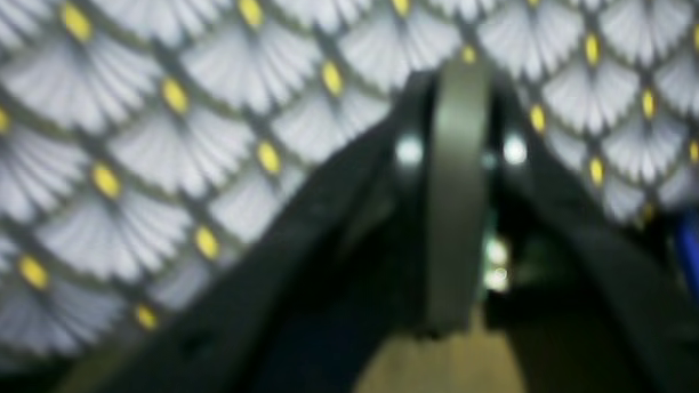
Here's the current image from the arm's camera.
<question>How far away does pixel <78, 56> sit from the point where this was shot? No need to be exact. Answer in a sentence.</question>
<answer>The image puts pixel <78, 56> at a depth of 153 mm.</answer>
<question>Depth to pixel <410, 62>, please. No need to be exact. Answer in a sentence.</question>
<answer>The image puts pixel <410, 62> at a depth of 167 mm.</answer>
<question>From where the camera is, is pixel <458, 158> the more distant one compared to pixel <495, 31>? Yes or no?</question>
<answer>no</answer>
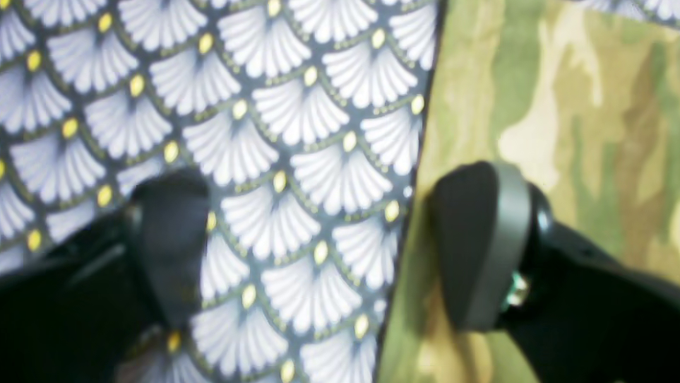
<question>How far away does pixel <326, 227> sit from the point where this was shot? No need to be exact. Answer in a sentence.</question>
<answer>The image puts pixel <326, 227> at a depth of 132 mm.</answer>
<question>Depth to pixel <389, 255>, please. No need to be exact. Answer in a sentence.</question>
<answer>The image puts pixel <389, 255> at a depth of 131 mm.</answer>
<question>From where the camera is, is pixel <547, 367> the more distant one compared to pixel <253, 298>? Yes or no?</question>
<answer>no</answer>
